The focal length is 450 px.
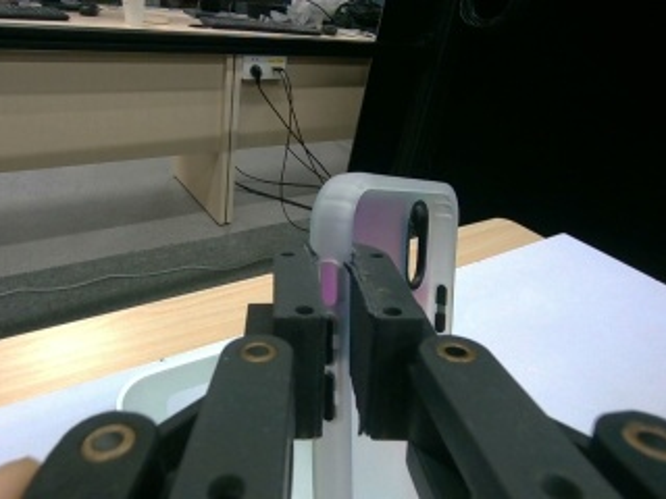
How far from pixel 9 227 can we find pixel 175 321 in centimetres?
159.8

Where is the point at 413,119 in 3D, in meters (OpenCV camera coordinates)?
(0.257, -0.424, 1.499)

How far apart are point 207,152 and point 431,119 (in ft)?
2.671

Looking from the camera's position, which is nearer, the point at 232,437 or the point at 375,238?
the point at 232,437

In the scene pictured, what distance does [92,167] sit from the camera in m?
2.148

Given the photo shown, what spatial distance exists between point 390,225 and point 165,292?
142.8 centimetres

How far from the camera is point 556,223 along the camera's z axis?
1251 millimetres

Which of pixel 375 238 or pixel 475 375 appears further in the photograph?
pixel 375 238

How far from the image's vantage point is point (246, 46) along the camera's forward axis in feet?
3.732

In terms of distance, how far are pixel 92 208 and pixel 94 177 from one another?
0.330 metres

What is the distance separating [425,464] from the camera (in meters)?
0.072

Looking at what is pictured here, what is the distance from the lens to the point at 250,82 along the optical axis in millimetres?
1585

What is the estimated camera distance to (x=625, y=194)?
110.1cm

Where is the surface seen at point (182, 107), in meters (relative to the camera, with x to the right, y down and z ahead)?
(-0.523, -0.494, 1.513)

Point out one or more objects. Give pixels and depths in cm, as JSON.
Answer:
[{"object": "case", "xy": [390, 223], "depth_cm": 14.1}]

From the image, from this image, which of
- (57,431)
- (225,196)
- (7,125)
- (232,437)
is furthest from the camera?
(225,196)

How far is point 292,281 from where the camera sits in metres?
0.094

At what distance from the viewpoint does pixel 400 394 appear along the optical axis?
0.081 meters
